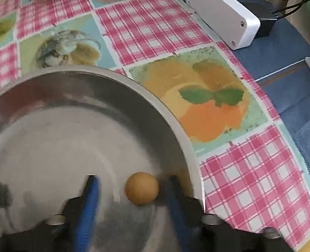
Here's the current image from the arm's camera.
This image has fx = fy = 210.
Tell me how far into the scene the spot at pixel 206,115 sits, measured from the camera. [meters] Approximately 0.20 m
Checking: how far is the spot at pixel 137,37 from my camera right now? [meters] Approximately 0.24 m
what depth is the tan round fruit at 142,188 at
[meters] Approximately 0.15 m
Let me know the depth of the spot at pixel 125,83. [meters] Approximately 0.17 m
Camera-to-spot at pixel 283,136 range? [meters] Approximately 0.19 m
What distance is the spot at pixel 172,129 from the camera at? [meters] Approximately 0.15 m
